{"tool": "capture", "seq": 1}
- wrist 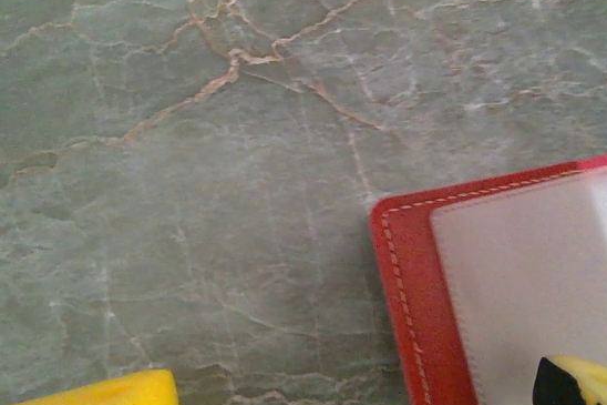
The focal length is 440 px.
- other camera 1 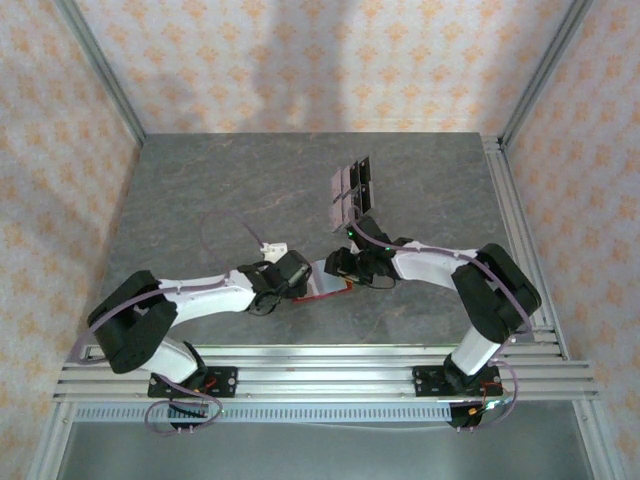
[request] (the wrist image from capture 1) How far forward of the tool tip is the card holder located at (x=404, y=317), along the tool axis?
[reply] Ignoring sideways offset, the card holder located at (x=404, y=317) is ahead of the fingertips along the gripper's pointing direction by 0.8 inches.
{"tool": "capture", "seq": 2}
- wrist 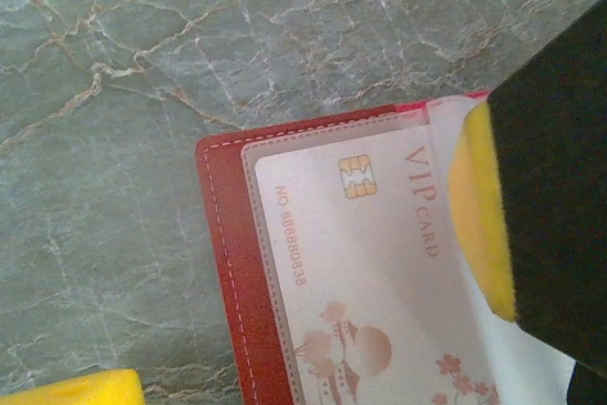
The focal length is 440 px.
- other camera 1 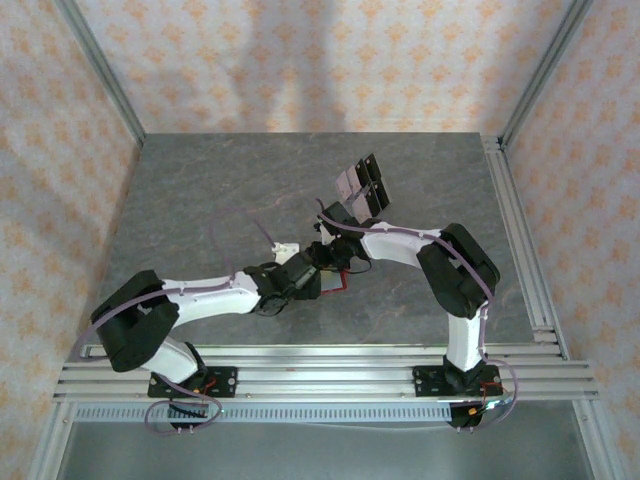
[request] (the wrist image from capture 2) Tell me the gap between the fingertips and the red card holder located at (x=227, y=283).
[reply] The red card holder located at (x=227, y=283) is located 1.7 inches from the end effector's fingertips.
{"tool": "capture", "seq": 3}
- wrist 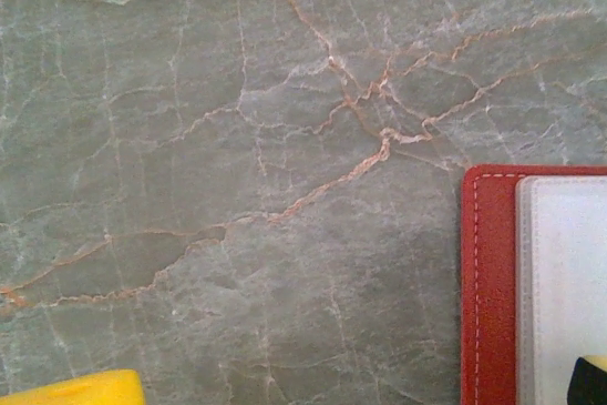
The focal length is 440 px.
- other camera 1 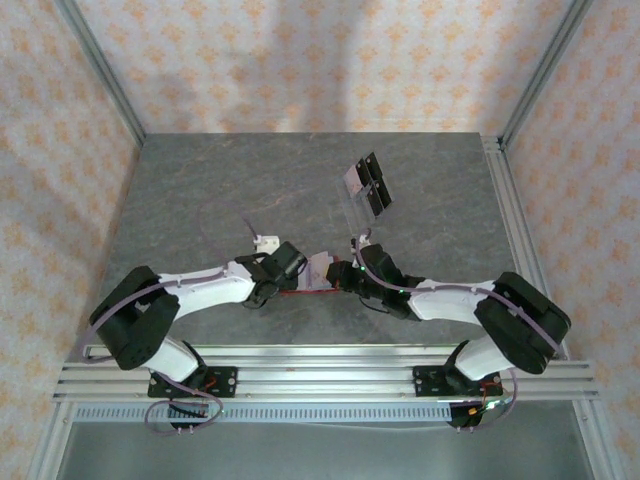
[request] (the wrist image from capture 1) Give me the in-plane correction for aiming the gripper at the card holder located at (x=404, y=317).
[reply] Depth aside, aligning with the card holder located at (x=404, y=317) needs a move of 0.5 inches right and 0.0 inches up.
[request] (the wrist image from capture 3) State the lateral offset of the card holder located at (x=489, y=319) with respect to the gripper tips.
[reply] The off-center distance of the card holder located at (x=489, y=319) from the gripper centerline is 1.4 inches right.
